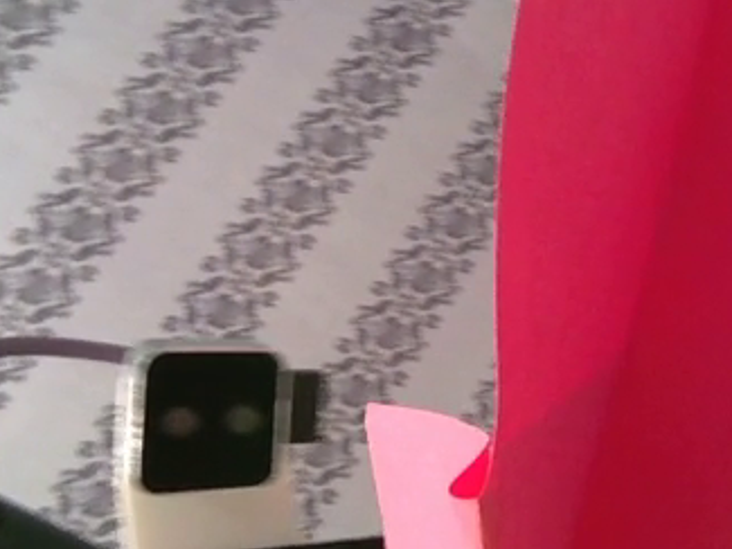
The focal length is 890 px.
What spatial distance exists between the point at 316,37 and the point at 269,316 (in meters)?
0.250

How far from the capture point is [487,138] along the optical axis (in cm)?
81.7

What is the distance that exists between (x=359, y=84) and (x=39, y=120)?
26.4cm

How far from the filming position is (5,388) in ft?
2.439

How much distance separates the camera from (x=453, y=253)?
0.808 m

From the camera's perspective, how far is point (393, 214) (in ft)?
2.628

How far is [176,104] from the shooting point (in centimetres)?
77.7

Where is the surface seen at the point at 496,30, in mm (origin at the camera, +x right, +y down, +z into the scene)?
(123, -229, 822)

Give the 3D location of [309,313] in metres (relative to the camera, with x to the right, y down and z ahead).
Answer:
(-0.047, 0.034, 0.786)

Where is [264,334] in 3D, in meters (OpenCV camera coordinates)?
(-0.084, 0.051, 0.778)

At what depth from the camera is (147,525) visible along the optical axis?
243 mm

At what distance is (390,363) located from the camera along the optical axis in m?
0.795

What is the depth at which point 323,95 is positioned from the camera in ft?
2.612

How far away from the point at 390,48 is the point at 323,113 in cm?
8.7

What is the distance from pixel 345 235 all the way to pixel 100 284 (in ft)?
0.673

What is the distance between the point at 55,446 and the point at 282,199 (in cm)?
27.1

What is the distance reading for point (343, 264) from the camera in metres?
0.792

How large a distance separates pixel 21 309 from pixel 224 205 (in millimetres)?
178
